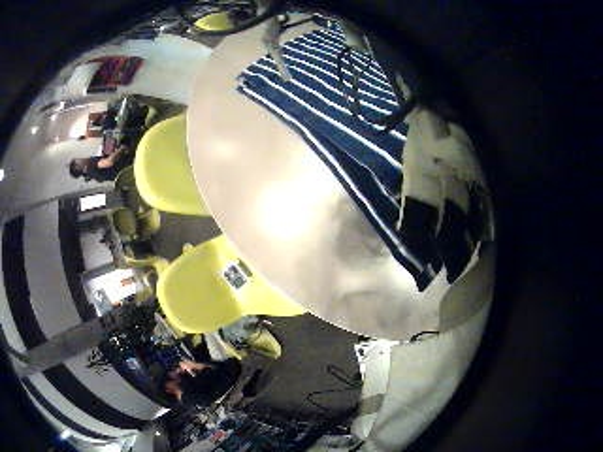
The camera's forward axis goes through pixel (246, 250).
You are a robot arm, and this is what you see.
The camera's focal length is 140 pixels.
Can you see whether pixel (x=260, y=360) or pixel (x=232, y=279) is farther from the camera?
pixel (x=260, y=360)
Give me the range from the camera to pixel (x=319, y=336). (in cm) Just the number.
105.0
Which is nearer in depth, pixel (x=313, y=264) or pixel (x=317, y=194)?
pixel (x=317, y=194)
